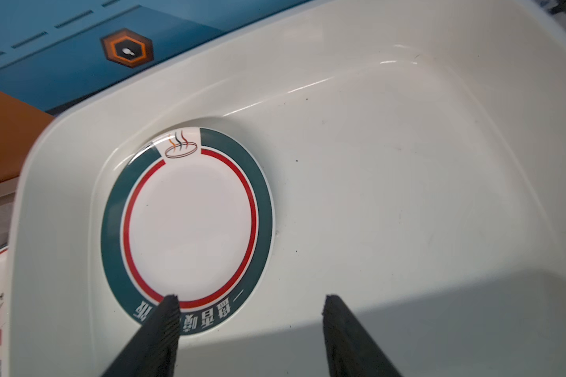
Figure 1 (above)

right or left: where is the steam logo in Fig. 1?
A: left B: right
A: left
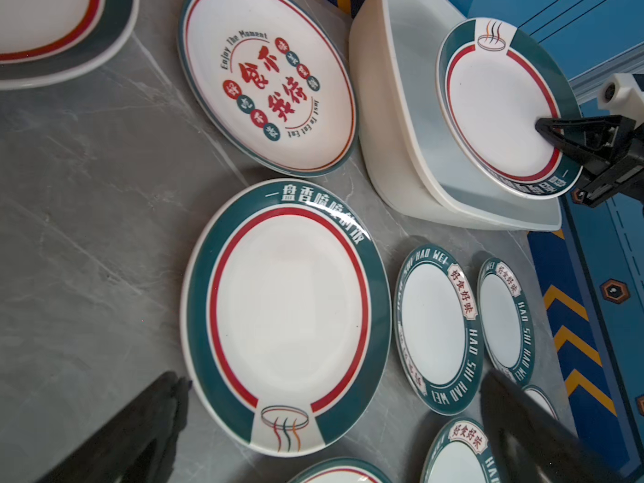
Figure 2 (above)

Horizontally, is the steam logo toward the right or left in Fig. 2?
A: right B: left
A: right
